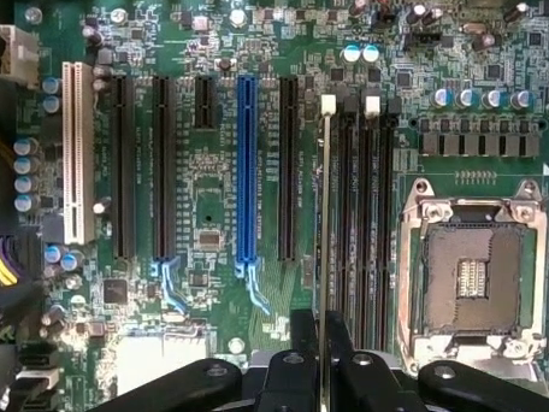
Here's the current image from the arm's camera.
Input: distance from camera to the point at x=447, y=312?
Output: About 244 mm
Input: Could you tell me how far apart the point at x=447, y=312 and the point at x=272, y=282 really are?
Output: About 91 mm
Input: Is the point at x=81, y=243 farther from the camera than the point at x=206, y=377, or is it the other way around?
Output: The point at x=81, y=243
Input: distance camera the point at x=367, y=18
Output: About 230 mm
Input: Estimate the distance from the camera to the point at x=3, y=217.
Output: About 234 mm
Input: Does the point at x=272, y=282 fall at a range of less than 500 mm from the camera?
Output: Yes
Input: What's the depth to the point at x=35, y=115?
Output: About 233 mm
